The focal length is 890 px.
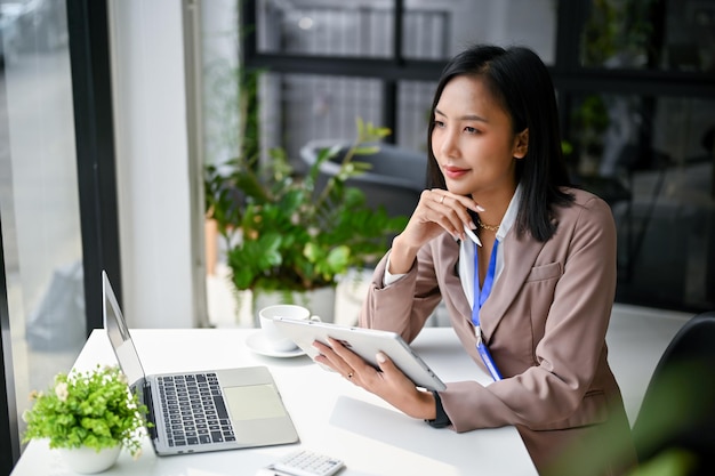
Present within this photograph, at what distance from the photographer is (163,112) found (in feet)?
10.9

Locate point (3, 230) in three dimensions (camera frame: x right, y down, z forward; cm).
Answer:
(-90, -2, 227)

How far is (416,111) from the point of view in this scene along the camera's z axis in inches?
199

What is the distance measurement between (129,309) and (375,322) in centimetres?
170

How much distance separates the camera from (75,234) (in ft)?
9.67

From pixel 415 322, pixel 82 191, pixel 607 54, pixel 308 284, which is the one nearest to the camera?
pixel 415 322

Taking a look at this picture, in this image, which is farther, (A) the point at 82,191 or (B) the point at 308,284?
(B) the point at 308,284

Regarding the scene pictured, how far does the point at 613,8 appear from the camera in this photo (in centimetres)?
435

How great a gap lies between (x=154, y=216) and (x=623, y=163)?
7.93ft

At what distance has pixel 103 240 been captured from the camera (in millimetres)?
3152

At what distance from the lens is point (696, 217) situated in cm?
439

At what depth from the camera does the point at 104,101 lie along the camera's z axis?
10.2ft

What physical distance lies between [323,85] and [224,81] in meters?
0.66

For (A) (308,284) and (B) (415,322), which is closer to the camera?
(B) (415,322)

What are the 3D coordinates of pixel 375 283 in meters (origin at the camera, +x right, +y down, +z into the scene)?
(0.04, 0.10, 2.04)

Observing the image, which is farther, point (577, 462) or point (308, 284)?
point (308, 284)

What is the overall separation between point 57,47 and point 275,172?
1782 mm

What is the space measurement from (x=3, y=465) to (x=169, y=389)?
62 cm

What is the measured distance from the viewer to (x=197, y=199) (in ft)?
11.9

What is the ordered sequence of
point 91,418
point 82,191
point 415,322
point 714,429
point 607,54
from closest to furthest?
point 91,418
point 714,429
point 415,322
point 82,191
point 607,54

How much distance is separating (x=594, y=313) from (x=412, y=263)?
451 millimetres

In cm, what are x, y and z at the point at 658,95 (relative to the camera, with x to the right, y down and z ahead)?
(147, -69, 434)

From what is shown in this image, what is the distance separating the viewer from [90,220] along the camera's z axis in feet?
10.1
